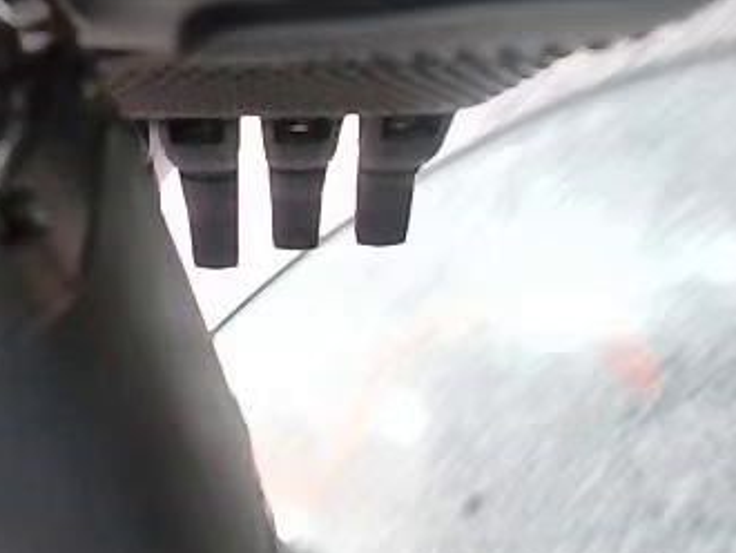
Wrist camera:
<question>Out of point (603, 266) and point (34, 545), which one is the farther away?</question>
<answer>Point (603, 266)</answer>
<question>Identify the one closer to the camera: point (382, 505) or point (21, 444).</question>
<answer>Point (21, 444)</answer>
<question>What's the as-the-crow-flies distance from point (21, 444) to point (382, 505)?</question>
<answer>Around 174 mm</answer>
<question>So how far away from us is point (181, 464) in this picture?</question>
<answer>Around 81 mm</answer>
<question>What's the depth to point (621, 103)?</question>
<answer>Around 235 mm</answer>
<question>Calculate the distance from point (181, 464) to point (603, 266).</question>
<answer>Around 161 mm</answer>
